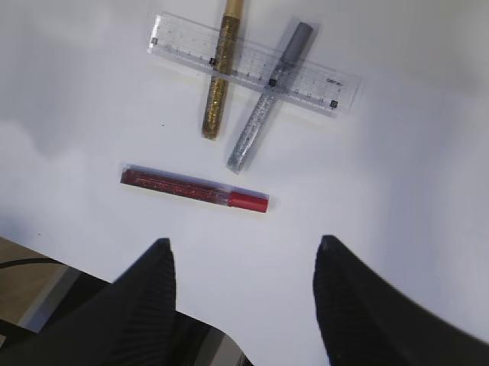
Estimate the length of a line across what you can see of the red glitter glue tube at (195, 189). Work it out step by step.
True size ~ 12.9 cm
Edges: (123, 173), (268, 205)
Size in pixels = sqrt((268 - 123)**2 + (205 - 173)**2) = 148 px
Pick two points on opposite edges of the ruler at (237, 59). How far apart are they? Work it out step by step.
True size ~ 17.5 cm
Edges: (152, 30), (352, 100)
Size in pixels = sqrt((352 - 152)**2 + (100 - 30)**2) = 212 px
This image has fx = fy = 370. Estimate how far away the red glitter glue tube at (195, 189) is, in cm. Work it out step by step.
Distance = focal length * true size / size in pixels = 370 * 12.9 / 148 = 32.2 cm
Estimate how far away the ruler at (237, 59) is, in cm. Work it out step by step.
Distance = focal length * true size / size in pixels = 370 * 17.5 / 212 = 30.5 cm
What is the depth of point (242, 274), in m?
0.337
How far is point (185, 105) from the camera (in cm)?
32.1
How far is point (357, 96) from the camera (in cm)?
29.8
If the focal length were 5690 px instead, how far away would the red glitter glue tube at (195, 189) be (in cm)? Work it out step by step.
Distance = focal length * true size / size in pixels = 5690 * 12.9 / 148 = 496.0 cm
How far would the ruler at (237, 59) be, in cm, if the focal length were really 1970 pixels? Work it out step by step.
Distance = focal length * true size / size in pixels = 1970 * 17.5 / 212 = 162.6 cm
